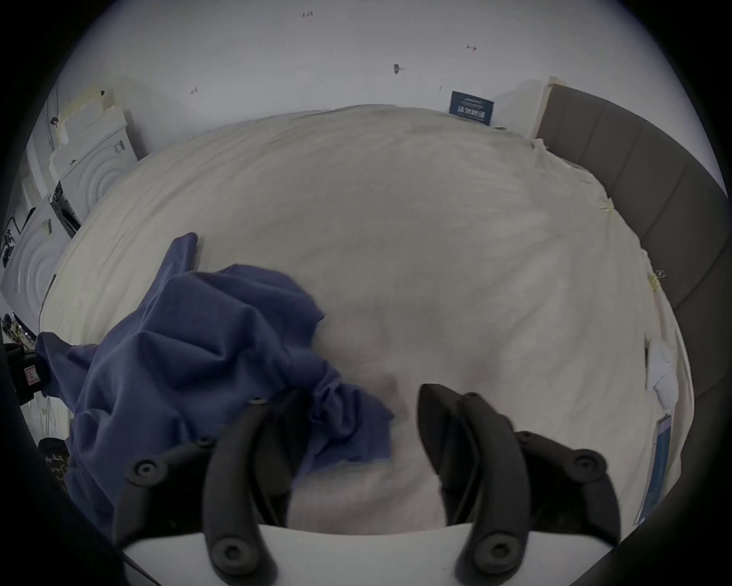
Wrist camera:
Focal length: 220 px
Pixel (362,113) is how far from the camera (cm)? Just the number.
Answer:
49.4
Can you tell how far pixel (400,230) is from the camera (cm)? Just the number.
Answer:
19.0
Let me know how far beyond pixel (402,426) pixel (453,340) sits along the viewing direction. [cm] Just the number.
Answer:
2.6
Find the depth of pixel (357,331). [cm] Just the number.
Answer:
14.2
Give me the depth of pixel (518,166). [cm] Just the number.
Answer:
29.7
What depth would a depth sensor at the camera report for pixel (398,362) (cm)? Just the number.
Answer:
13.0
